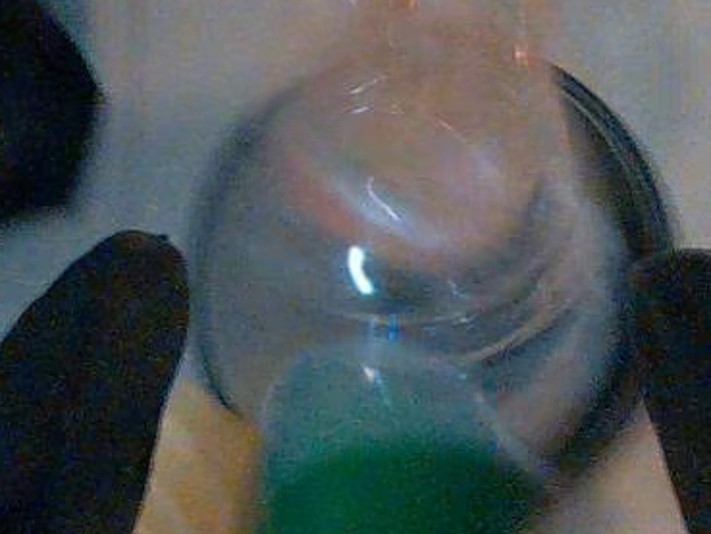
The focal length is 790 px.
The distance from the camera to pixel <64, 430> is 0.07 m.
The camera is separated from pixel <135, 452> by 0.08 m.
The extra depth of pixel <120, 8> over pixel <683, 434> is 0.69 m.
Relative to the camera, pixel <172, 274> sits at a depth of 0.10 m.
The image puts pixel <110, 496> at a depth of 0.07 m.
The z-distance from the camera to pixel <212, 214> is 0.40 m.
